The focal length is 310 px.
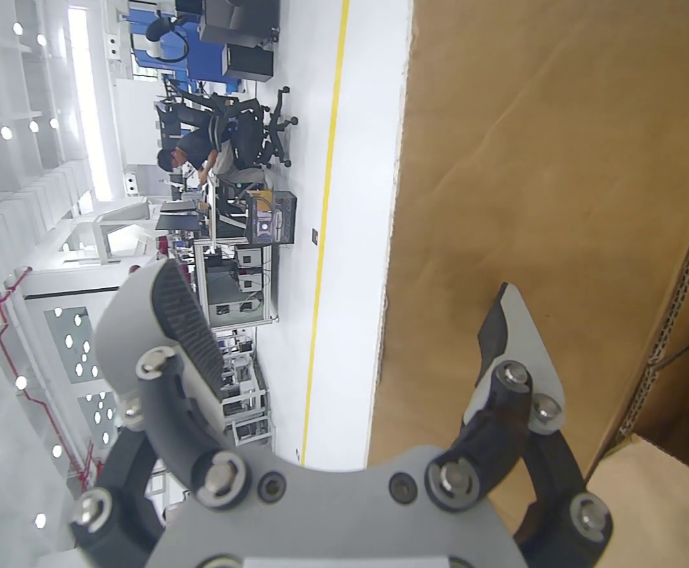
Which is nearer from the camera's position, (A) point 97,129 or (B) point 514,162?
(B) point 514,162

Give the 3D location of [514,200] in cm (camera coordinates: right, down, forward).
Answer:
(6.4, -3.2, 11.5)

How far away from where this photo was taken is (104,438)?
6.401m

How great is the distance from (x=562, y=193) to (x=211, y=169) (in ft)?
11.361

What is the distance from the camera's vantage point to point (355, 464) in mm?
2225

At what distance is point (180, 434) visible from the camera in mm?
69

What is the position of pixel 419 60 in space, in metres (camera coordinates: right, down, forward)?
(0.027, -0.081, 0.106)

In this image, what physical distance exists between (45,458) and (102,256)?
12.730 ft

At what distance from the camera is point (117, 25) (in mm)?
2533

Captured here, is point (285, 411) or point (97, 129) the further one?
point (97, 129)

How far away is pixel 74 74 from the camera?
15.342ft

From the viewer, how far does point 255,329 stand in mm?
4996

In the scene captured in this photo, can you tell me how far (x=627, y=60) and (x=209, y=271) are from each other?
381.6 centimetres

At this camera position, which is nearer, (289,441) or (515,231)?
(515,231)

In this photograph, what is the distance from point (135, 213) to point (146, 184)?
618mm

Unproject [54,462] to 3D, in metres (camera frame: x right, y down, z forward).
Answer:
(-5.631, 3.490, 5.589)

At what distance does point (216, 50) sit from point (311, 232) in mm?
2881

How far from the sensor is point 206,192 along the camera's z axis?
310.1 cm

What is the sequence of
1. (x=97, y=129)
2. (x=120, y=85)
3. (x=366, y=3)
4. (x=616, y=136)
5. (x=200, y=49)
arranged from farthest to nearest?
(x=97, y=129)
(x=120, y=85)
(x=200, y=49)
(x=366, y=3)
(x=616, y=136)

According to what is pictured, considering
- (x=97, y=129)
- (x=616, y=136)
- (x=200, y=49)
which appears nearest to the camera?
(x=616, y=136)

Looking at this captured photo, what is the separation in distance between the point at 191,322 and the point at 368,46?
1951 millimetres

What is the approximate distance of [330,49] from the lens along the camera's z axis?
1.925 metres

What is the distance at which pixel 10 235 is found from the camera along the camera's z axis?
407.8 centimetres
